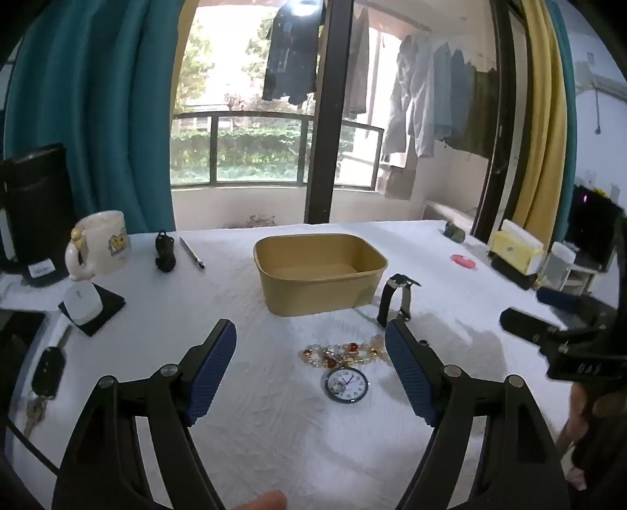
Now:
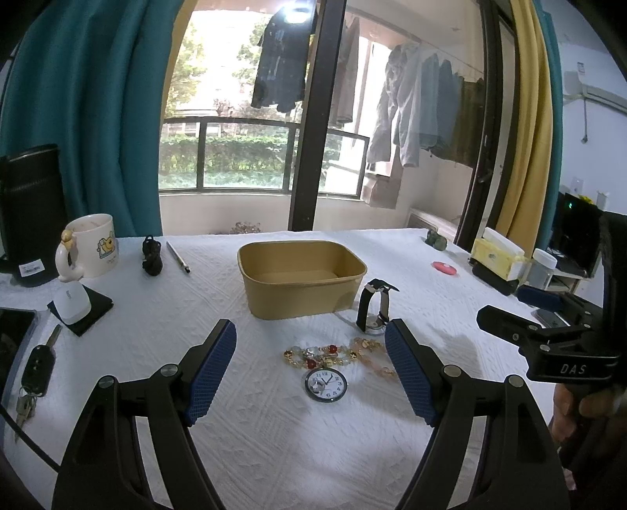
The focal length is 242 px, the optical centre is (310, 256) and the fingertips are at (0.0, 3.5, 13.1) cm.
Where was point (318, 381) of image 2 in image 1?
[339, 381]
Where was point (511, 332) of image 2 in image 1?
[532, 333]
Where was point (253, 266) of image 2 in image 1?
[269, 260]
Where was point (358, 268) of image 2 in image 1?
[378, 262]
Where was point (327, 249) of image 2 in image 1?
[345, 242]
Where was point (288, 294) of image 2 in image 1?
[306, 289]
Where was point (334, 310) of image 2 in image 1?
[353, 306]
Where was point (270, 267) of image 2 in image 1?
[286, 261]
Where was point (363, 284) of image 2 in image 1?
[384, 279]
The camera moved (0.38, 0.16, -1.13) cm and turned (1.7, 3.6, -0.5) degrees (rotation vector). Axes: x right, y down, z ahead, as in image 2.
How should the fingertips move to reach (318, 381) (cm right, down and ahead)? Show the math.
In image 1: (339, 381)
Lens distortion: too large to triangulate
Estimated depth ≈ 20.6 cm
Right of the camera ≈ 0.8 cm
Down from the camera ≈ 11.7 cm
Offset = (right, down, depth) − fingertips = (0.8, 11.7, 20.6) − (0.0, 3.5, 13.1) = (0.8, 8.2, 7.5) cm
Would closing now pinch that exact spot? no
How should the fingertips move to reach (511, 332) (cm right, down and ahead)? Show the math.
In image 1: (532, 333)
Lens distortion: too large to triangulate
Estimated depth ≈ 11.1 cm
Right of the camera ≈ 13.1 cm
Down from the camera ≈ 4.9 cm
Offset = (right, down, depth) − fingertips = (13.1, 4.9, 11.1) − (0.0, 3.5, 13.1) = (13.1, 1.4, -2.0) cm
Would closing now pinch that exact spot? no
